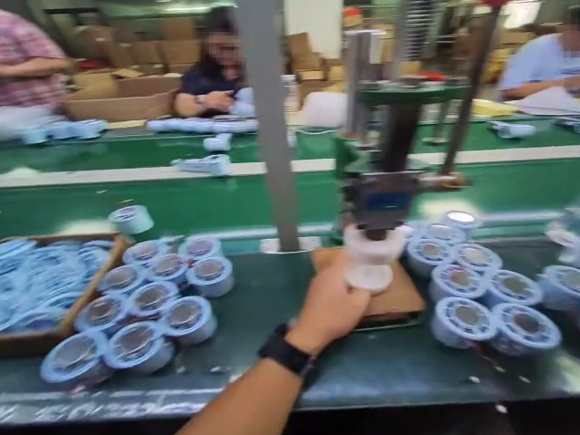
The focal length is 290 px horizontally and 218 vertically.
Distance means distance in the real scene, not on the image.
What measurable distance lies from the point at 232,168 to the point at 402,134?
0.595 metres

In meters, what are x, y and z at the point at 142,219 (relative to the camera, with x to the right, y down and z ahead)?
(-0.292, 0.002, 0.580)

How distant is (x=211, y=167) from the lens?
74.8 cm

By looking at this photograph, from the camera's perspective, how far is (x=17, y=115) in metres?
1.108

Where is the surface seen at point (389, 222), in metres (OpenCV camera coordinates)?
(0.100, 0.005, 0.288)

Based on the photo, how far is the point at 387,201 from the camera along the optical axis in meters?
0.263

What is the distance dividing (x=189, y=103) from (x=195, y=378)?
1235 millimetres

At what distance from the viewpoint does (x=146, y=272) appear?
43.0 centimetres

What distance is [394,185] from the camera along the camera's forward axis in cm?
24.2

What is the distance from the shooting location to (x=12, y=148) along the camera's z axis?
1.053 m

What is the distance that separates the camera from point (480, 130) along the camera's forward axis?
0.951 meters

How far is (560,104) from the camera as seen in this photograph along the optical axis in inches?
42.43

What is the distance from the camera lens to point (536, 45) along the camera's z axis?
3.866 ft

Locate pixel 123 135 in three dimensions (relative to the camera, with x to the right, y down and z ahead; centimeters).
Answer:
(-65.5, -42.8, 108.6)
